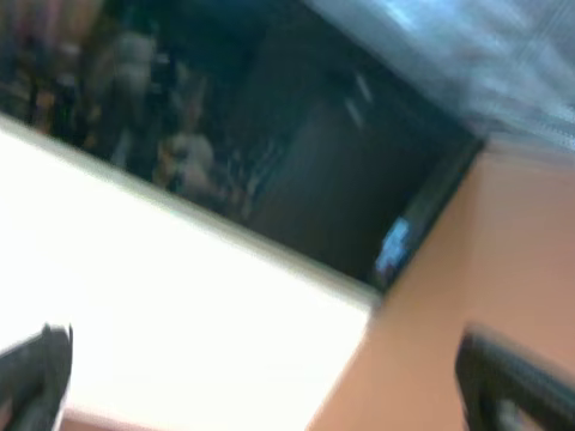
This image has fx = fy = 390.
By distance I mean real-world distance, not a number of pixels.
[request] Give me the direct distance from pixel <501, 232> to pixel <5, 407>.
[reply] 30.8 inches
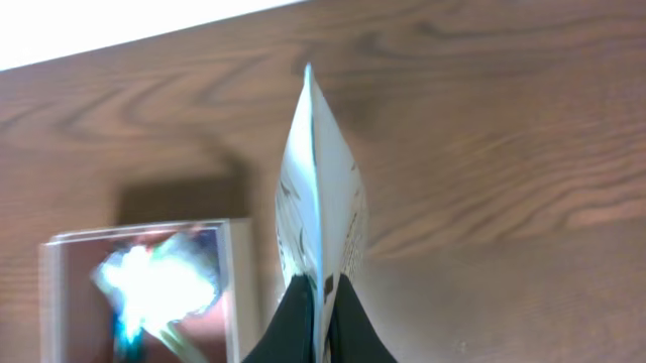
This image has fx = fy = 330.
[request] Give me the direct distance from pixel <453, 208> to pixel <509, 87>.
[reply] 6.5 inches
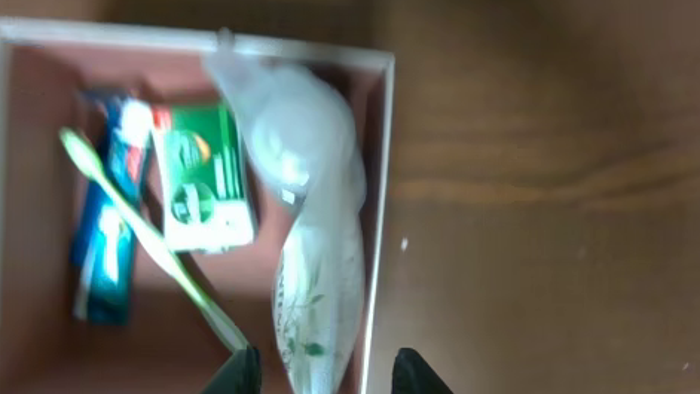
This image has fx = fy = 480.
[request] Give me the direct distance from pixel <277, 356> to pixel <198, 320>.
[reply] 2.3 inches
